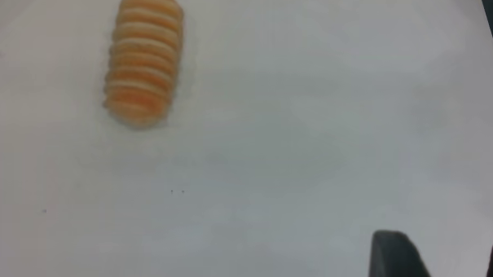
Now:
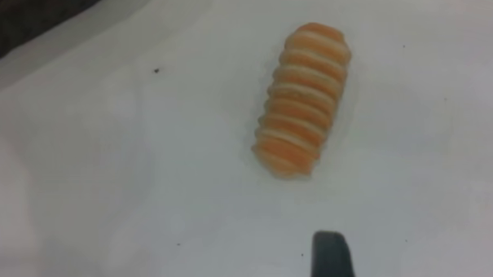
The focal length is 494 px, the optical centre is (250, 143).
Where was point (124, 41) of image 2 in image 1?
out of view
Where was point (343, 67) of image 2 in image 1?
[177, 20]
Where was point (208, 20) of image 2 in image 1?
[40, 3]
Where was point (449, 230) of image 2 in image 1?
[294, 142]
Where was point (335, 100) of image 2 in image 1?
[175, 50]
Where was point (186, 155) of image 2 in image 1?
[38, 126]
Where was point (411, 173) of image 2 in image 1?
[254, 103]
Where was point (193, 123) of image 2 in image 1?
[41, 96]
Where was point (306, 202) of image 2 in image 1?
[167, 145]
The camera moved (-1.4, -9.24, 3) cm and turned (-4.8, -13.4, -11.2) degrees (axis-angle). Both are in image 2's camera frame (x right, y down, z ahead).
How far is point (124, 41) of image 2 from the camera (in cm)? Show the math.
In image 1: out of view, so can't triangulate
Depth ≈ 50.2 cm
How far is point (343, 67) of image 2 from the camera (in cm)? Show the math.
In image 1: (177, 20)
Lens distortion: small
Without the rotation = (177, 20) rotated by (4.8, 13.4, 11.2) degrees = (322, -26)
Disparity in y = -26 - 67 = -93 px
Pixels from centre = -26 - 143 = -169 px
Depth = (focal length * move down - pixels from centre * move ahead) / disparity = (494 * (-9.24) - (-169) * 3) / (-93) = (-4564.56 - (-507)) / (-93) = -4057.56 / (-93) = 43.6 cm
